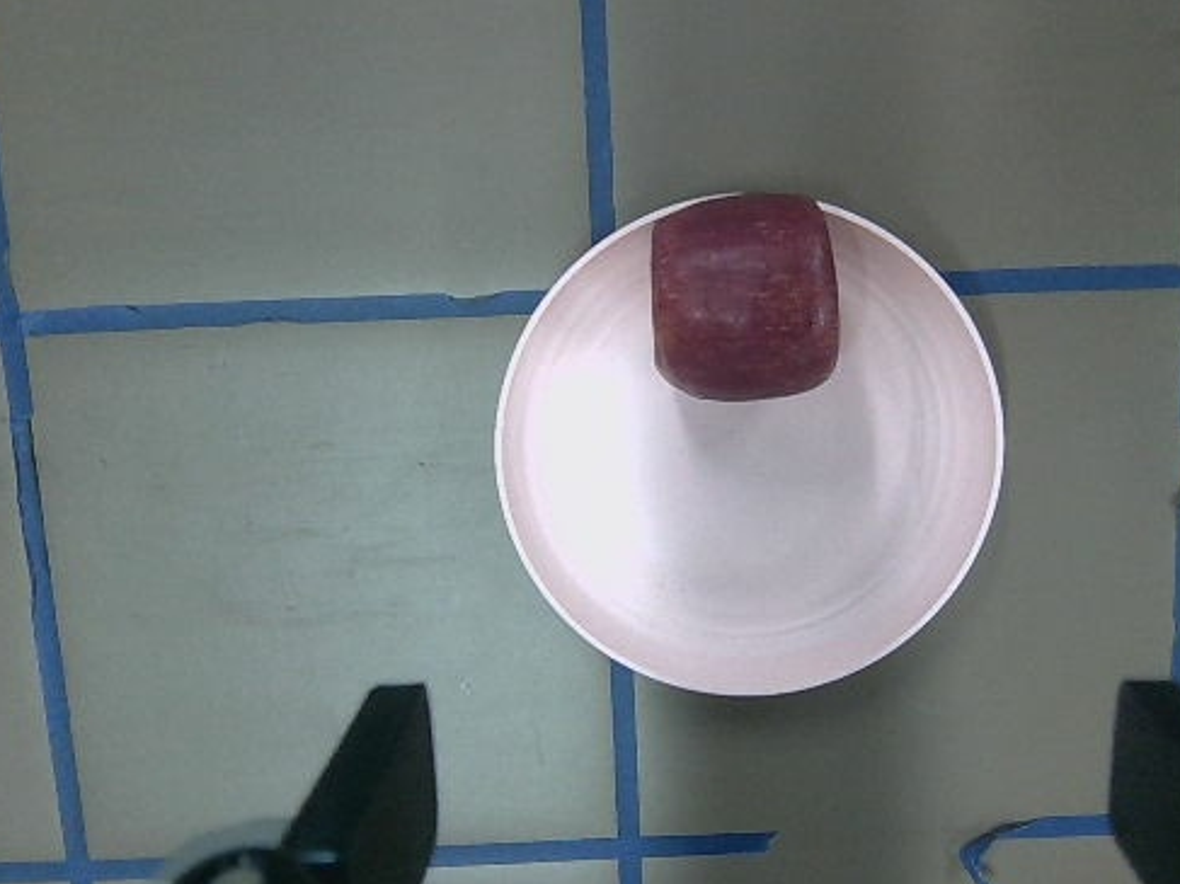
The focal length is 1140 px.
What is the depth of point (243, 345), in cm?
45.4
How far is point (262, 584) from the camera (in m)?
0.470
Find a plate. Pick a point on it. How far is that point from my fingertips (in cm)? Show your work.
Where the fingertips would meet: pixel (770, 713), depth ≈ 15.9 cm
Plate: pixel (735, 546), depth ≈ 46.7 cm
Forward = object depth - fingertip depth = 46.7 - 15.9 = 30.8 cm
Right of the fingertips ≈ 0.8 cm
Down from the fingertips ≈ 0.6 cm
Distance = √(forward² + right² + down²) = √(30.8² + 0.8² + 0.6²) = 30.8 cm
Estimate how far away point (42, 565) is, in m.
0.467
